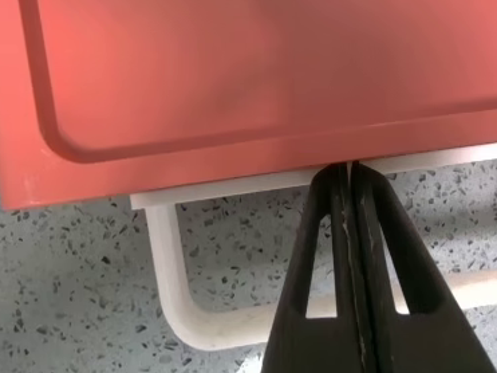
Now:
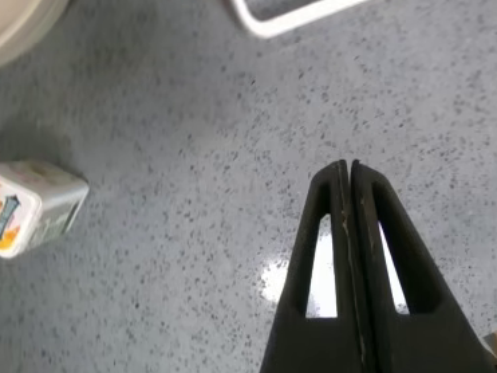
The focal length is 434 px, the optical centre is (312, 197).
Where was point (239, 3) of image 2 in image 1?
[163, 281]
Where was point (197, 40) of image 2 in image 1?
[107, 273]
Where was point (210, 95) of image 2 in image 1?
[106, 369]
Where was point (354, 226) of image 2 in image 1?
on the gripper
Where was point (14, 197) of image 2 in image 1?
out of view
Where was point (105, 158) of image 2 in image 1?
out of view
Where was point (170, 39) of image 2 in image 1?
[60, 261]
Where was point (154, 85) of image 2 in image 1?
[11, 331]
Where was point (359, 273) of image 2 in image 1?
on the gripper
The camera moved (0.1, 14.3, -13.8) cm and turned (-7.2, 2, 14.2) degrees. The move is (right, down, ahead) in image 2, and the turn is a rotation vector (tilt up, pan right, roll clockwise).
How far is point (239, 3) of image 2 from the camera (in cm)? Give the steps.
Match in image 1: (163, 281)
Lens distortion: small
Corrected for the turn = (163, 281) rotated by (7.2, -2, -14.2) degrees = (168, 262)
Disparity in y = 262 − 3 = 259 px
Pixels from centre = 262 − 197 = 65 px
Depth = (focal length × move down − pixels from centre × move ahead) ÷ disparity = (434 × 14.3 − 65 × (-13.8)) ÷ 259 = (6206.2 − (-897)) ÷ 259 = 7103.2 ÷ 259 = 27.4 cm
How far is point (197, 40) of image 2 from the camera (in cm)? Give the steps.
Match in image 1: (107, 273)
Lens distortion: small
Corrected for the turn = (107, 273) rotated by (7.2, -2, -14.2) degrees = (111, 268)
Disparity in y = 268 − 40 = 228 px
Pixels from centre = 268 − 197 = 71 px
Depth = (focal length × move down − pixels from centre × move ahead) ÷ disparity = (434 × 14.3 − 71 × (-13.8)) ÷ 228 = (6206.2 − (-979.8)) ÷ 228 = 7186 ÷ 228 = 31.5 cm
